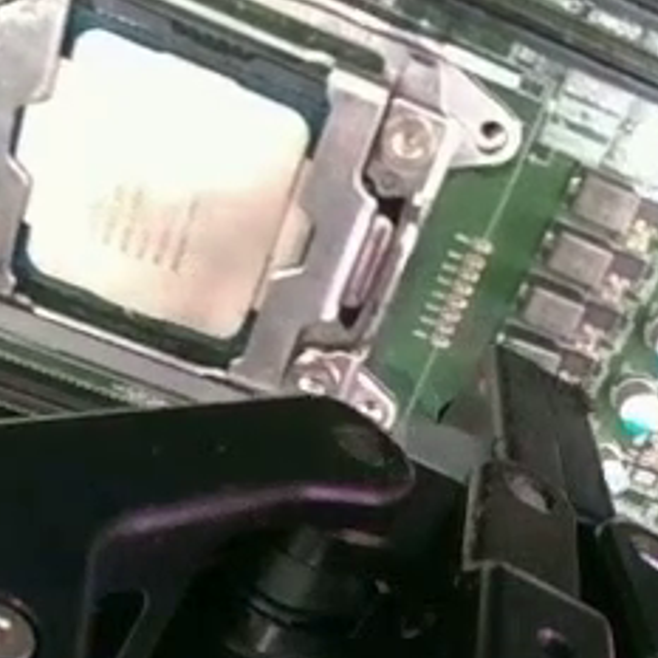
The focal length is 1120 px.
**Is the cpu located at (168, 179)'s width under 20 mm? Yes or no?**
no

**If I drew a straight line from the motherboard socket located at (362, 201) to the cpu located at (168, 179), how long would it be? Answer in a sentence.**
The estimated distance from the cpu located at (168, 179) to the motherboard socket located at (362, 201) is 33 mm.

